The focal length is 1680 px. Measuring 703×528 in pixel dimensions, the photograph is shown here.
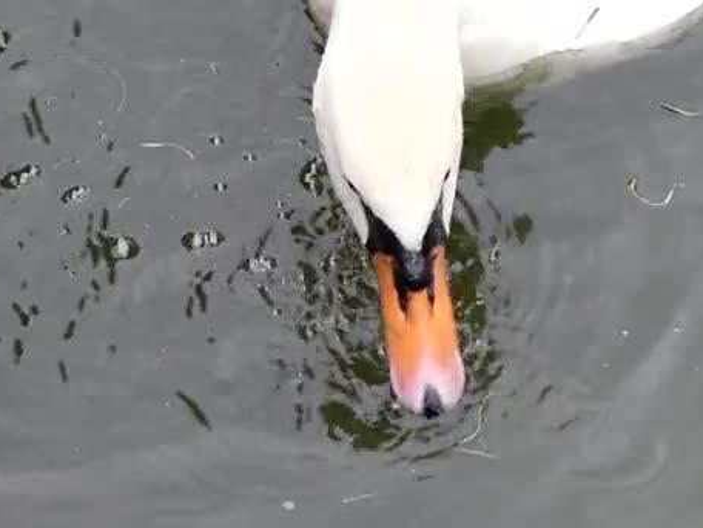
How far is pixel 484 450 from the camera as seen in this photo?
4.29m

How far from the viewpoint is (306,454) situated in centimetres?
428

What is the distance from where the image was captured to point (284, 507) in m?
4.24

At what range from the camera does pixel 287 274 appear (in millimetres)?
4472

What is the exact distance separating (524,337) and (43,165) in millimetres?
1420

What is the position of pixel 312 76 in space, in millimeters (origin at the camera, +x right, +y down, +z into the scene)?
(-112, -535, 4791)

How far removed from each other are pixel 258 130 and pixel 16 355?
0.92 meters

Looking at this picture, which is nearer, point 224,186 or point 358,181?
point 358,181

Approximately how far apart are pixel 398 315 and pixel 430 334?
0.09m

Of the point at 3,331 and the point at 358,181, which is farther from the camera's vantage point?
the point at 3,331

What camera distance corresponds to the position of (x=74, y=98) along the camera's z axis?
4.77 metres

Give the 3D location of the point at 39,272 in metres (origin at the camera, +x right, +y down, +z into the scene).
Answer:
(-0.84, 0.02, 4.54)

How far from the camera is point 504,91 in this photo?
4.74 metres

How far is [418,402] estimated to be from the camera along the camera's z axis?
3898 millimetres

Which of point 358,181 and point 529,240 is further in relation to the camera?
point 529,240

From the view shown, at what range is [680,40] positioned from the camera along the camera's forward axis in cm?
486

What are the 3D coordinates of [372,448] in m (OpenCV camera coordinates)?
(0.05, 0.47, 4.27)

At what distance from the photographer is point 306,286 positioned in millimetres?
4448

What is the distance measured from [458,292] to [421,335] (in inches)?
23.4

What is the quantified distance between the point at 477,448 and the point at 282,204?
0.87 m

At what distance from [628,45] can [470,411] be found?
3.82ft
